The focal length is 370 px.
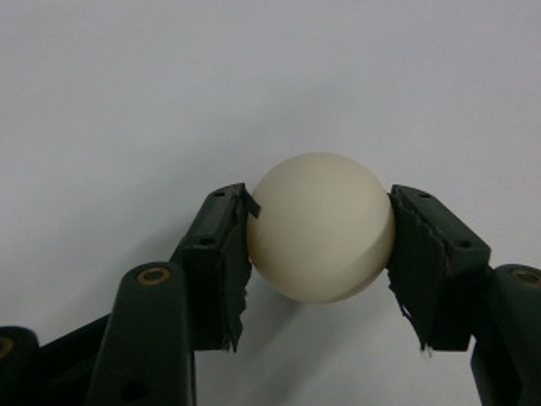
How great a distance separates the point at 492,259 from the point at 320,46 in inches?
4.81

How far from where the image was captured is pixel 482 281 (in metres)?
0.062

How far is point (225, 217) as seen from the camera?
0.077 meters

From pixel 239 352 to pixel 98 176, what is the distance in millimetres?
87

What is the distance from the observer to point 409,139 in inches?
6.31

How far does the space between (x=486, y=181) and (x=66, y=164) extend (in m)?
0.175

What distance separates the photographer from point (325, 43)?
176mm

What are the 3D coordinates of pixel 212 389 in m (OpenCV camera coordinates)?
(-0.020, 0.063, 0.124)

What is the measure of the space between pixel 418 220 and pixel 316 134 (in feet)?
0.305

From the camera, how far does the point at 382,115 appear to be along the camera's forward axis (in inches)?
6.46

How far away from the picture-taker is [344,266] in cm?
7.8

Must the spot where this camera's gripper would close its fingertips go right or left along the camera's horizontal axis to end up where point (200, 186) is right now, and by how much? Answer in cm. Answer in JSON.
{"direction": "left", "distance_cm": 4.2}

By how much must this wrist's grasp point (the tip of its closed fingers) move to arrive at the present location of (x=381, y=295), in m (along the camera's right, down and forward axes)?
(0.028, 0.027, 0.024)

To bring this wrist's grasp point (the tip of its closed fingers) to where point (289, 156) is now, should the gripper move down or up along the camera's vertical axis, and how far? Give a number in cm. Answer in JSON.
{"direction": "up", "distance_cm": 2.7}

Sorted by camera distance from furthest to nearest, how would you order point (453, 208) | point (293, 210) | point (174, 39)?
point (174, 39), point (453, 208), point (293, 210)

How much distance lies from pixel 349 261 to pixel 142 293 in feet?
0.136

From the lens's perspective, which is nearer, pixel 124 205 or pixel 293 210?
pixel 293 210

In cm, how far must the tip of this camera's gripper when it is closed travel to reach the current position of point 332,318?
4.1

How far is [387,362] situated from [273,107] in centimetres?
11.3

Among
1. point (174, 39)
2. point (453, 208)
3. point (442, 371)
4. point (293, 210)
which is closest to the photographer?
point (293, 210)

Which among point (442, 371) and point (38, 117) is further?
point (38, 117)

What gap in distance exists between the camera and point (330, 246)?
76 mm

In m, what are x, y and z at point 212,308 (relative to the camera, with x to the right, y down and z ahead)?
(-0.011, 0.020, 0.071)

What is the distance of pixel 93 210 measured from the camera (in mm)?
144

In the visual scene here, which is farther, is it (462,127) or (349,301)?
(462,127)

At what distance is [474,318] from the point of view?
0.208 ft

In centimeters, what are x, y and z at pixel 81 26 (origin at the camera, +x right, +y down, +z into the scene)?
(-8.8, -8.2, 17.3)
